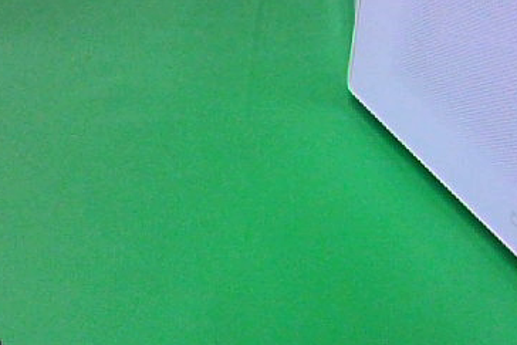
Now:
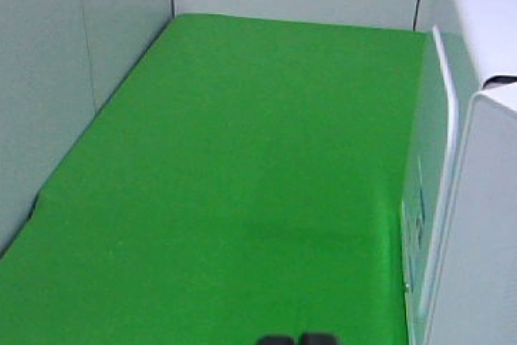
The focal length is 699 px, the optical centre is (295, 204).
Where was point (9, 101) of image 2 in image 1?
out of view
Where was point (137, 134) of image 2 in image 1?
out of view
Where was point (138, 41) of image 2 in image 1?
out of view
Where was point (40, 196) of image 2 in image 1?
out of view
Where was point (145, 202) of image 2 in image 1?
out of view
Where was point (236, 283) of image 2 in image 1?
out of view
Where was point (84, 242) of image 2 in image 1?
out of view
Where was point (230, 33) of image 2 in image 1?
out of view
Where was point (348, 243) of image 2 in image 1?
out of view
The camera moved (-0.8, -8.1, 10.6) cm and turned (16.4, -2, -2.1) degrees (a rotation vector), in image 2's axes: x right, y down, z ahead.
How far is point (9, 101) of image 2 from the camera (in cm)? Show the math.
Match in image 1: out of view, so can't triangulate
Depth by eye ≈ 60.5 cm
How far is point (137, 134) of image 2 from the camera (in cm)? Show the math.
Match in image 1: out of view, so can't triangulate
Depth by eye ≈ 79.2 cm
